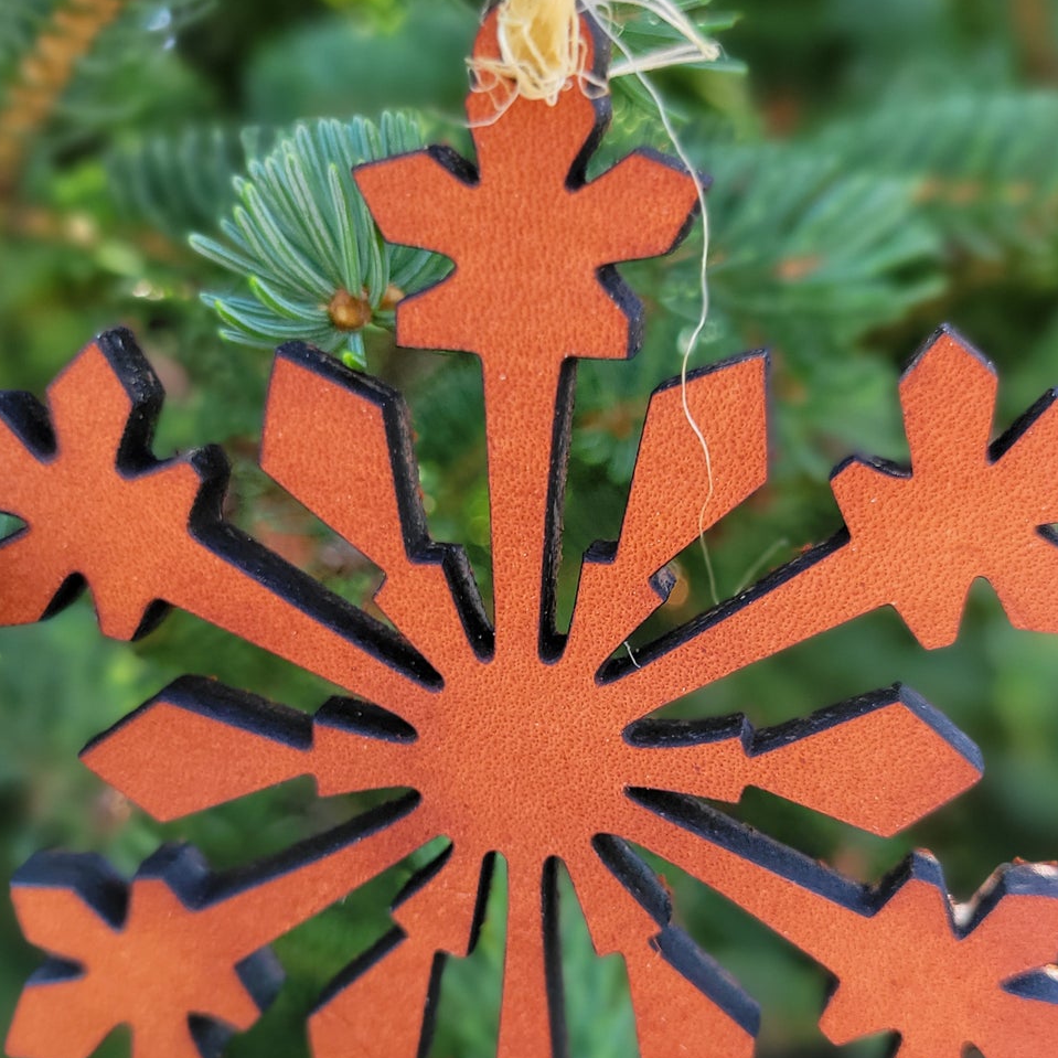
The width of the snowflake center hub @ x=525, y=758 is 1.5 cm.
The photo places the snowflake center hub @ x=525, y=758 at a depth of 15.7 cm.
